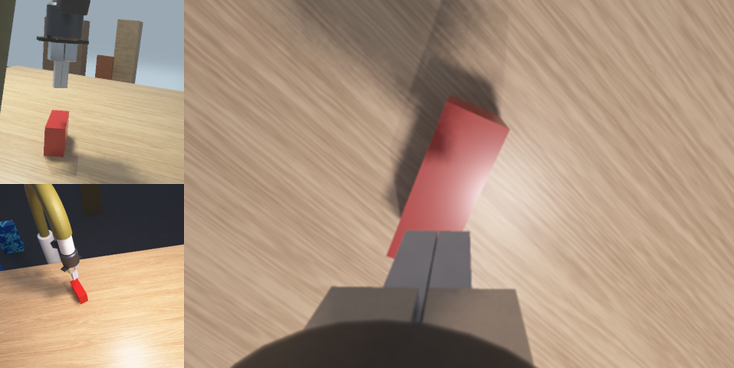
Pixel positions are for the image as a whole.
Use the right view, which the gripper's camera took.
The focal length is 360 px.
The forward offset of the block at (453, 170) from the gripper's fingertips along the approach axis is 2.4 in.
